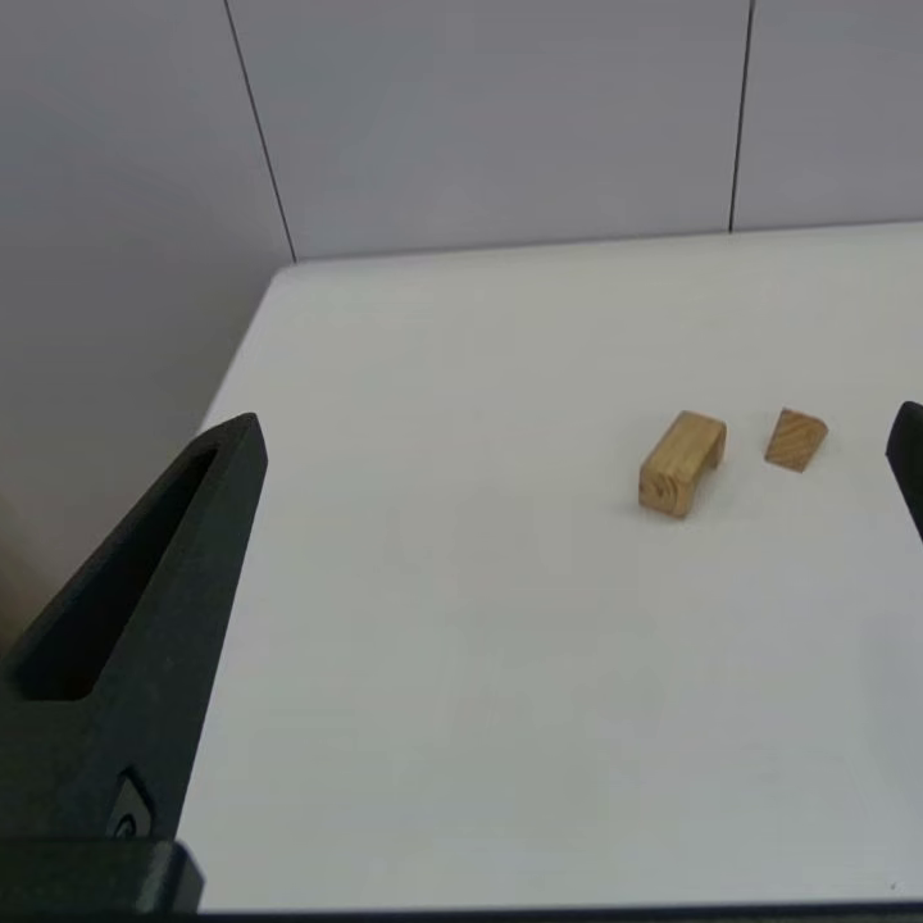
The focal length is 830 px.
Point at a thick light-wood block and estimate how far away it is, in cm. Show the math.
Position in the image: (689, 450)
Edge pixels: (652, 508), (709, 418)
Span in pixels = √((709 - 652)² + (508 - 418)²) = 107 px
Actual span ≈ 6.5 cm
Distance = focal length × actual span / span in pixels = 830 × 6.5 / 107 = 50.4 cm
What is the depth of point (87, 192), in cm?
71.3
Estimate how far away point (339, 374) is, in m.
0.606
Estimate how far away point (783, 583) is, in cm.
43.3
